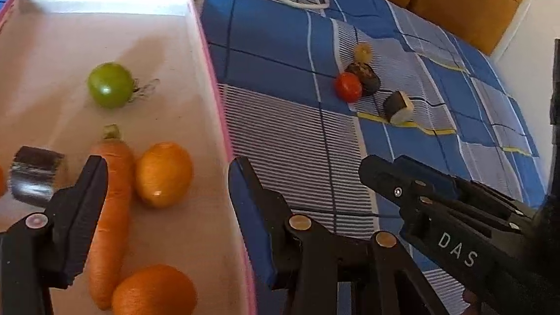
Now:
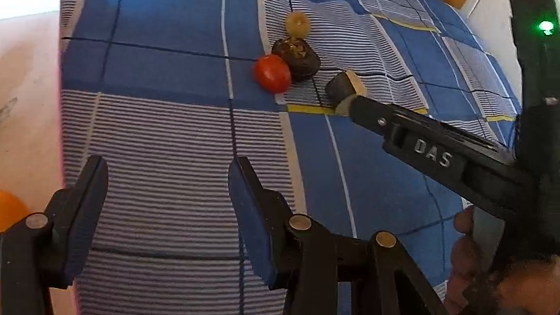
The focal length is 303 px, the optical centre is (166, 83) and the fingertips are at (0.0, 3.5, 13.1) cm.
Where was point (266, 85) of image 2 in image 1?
[344, 95]
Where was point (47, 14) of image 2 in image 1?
[175, 16]
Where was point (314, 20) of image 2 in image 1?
[374, 51]
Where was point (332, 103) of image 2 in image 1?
[387, 115]
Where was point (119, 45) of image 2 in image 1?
[234, 51]
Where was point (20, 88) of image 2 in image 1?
[159, 72]
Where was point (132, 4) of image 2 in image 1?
[242, 20]
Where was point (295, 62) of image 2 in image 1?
[365, 81]
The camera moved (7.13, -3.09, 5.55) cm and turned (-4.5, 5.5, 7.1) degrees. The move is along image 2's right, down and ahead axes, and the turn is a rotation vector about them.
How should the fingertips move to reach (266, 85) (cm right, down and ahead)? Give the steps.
Match in image 1: (344, 95)
Lens distortion: too large to triangulate
Depth: about 21.7 cm
Right of the camera: about 7.4 cm
Down from the camera: about 0.2 cm
From the fingertips = (right, down, depth) - fingertips = (7.4, 0.2, 21.7) - (0.0, 3.5, 13.1) = (7.4, -3.3, 8.6) cm
Between the fingers? no
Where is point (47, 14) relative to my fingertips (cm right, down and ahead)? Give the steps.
Match in image 1: (175, 16)
Lens distortion: too large to triangulate
Depth: about 24.4 cm
Right of the camera: about -10.3 cm
Down from the camera: about -6.0 cm
From the fingertips = (right, down, depth) - fingertips = (-10.3, -6.0, 24.4) - (0.0, 3.5, 13.1) = (-10.3, -9.5, 11.3) cm
Between the fingers? no
